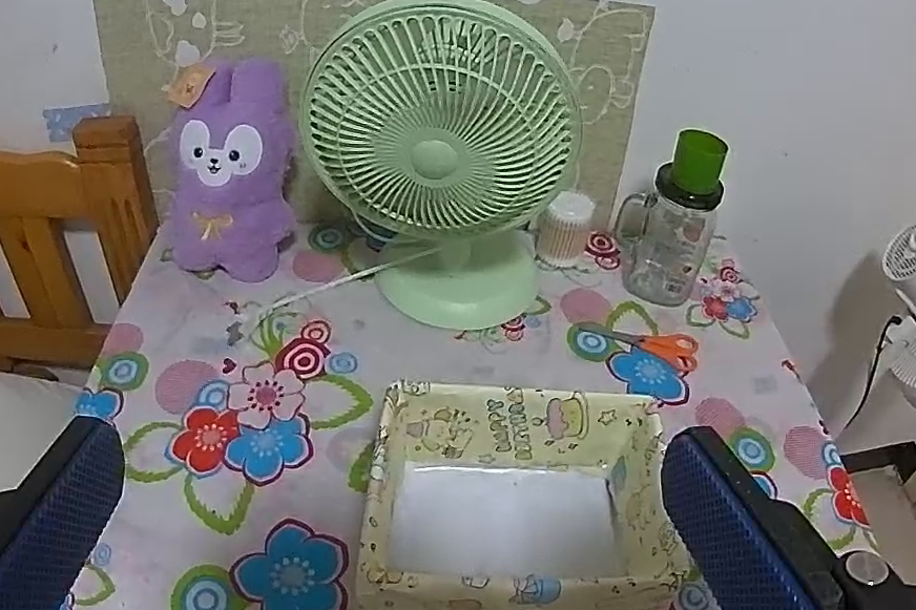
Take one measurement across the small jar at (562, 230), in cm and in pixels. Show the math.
Real size ≈ 8.5 cm
Edges: (552, 263), (576, 192)
Apparent size = sqrt((576 - 552)^2 + (263 - 192)^2) = 75 px
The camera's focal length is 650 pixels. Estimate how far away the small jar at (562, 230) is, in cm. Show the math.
Distance = focal length * real size / apparent size = 650 * 8.5 / 75 = 73.7 cm
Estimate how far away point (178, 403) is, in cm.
54.1
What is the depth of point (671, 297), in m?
0.646
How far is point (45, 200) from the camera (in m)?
0.707
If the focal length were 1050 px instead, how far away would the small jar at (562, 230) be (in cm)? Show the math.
Distance = focal length * real size / apparent size = 1050 * 8.5 / 75 = 119.0 cm
